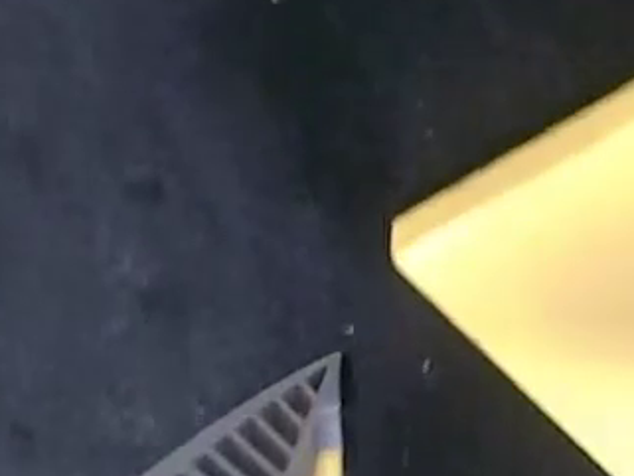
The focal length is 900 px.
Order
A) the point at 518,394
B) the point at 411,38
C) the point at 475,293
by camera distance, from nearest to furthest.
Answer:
the point at 411,38
the point at 475,293
the point at 518,394

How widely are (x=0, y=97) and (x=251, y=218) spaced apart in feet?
0.11

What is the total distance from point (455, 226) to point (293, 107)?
0.03 metres

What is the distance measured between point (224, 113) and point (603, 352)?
2.64 inches

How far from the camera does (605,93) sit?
10.8 cm

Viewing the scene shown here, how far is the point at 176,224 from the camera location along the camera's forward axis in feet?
0.41

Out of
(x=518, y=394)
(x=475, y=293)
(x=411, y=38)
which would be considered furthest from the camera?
(x=518, y=394)

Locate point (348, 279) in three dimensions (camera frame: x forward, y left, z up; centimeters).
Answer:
(13.0, -0.5, -0.6)

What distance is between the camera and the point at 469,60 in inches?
4.17

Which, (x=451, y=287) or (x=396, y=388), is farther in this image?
(x=396, y=388)

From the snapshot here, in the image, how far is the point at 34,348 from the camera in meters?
0.14

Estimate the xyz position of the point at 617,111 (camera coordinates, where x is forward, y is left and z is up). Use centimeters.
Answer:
(10.7, -3.6, 1.5)

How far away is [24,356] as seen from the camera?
14.4 cm

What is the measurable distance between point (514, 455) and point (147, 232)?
77 millimetres

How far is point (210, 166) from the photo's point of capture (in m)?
0.12

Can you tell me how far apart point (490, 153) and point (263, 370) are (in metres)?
0.05

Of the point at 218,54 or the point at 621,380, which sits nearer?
the point at 218,54

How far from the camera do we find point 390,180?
11.8 cm

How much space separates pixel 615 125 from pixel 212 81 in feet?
0.16

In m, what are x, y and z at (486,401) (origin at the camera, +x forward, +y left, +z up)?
(0.147, -0.028, -0.027)

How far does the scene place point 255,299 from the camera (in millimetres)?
133

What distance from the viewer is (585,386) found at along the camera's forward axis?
0.454 feet

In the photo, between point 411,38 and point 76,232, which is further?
point 76,232
